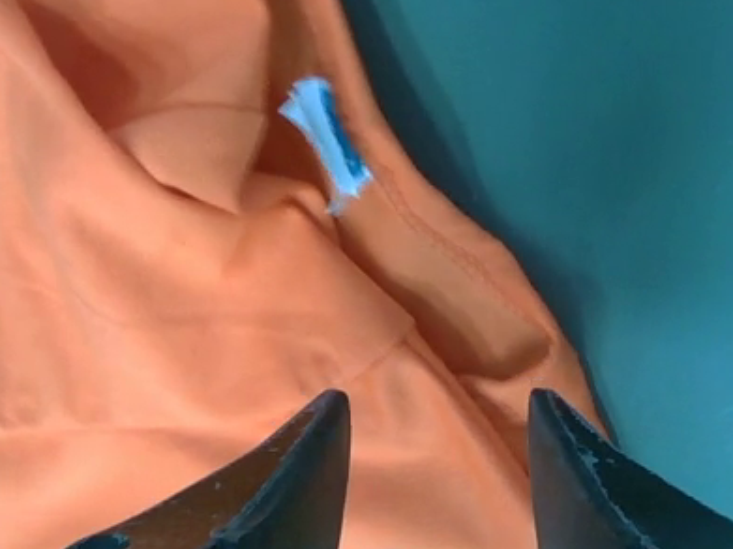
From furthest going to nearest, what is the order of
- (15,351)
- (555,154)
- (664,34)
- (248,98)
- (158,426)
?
(15,351), (158,426), (248,98), (555,154), (664,34)

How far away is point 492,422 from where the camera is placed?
174 mm

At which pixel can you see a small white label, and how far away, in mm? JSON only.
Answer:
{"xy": [325, 143], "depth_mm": 170}

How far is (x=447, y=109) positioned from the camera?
0.505 ft

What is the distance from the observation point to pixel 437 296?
0.577 ft

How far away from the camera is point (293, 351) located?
19.1 cm

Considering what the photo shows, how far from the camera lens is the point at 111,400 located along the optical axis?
0.738 feet

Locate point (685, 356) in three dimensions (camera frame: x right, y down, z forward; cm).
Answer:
(7.1, 1.8, 15.6)

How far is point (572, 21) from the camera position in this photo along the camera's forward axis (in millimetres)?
133

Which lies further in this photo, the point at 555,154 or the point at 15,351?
the point at 15,351

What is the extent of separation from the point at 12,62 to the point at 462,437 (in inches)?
5.92

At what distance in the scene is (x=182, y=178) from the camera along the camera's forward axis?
0.611 ft

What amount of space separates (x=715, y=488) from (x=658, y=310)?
5.2cm

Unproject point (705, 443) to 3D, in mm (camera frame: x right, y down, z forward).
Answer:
(81, 40, 165)

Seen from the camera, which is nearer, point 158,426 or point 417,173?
point 417,173

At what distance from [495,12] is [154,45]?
8.8cm

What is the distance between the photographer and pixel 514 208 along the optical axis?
6.22 inches

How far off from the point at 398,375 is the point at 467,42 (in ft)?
0.26
